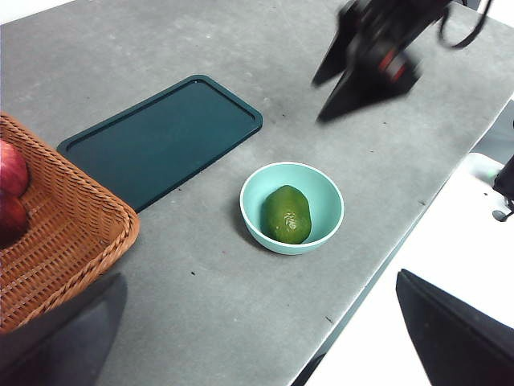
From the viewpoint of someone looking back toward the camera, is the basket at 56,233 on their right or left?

Right.

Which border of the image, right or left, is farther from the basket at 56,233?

Right.

